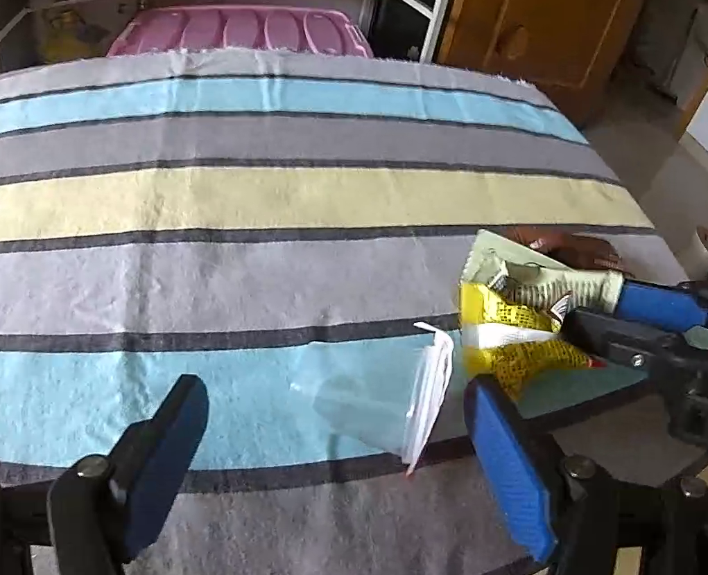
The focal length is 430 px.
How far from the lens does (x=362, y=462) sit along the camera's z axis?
0.440 feet

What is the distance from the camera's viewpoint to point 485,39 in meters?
1.036

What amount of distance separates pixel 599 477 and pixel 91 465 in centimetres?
10.4

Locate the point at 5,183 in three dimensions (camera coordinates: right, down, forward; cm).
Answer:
(-19.1, -5.5, 17.3)

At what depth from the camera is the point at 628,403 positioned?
16.5 cm

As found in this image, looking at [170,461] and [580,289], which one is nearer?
[170,461]

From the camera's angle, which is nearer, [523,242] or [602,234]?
[523,242]

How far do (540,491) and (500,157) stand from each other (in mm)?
237

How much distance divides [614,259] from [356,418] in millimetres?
154

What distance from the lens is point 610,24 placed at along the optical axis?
3.543ft

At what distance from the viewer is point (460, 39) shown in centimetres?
102.0

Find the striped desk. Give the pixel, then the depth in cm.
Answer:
(202, 206), 18.8 cm

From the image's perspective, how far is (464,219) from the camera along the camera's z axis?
0.713 feet

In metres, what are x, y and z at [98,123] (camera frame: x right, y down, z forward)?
(-0.156, -0.099, 0.213)

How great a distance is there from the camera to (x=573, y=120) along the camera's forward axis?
1.426 meters

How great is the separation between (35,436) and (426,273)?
0.564 feet

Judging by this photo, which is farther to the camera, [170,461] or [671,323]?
[671,323]

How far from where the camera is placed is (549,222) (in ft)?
0.759
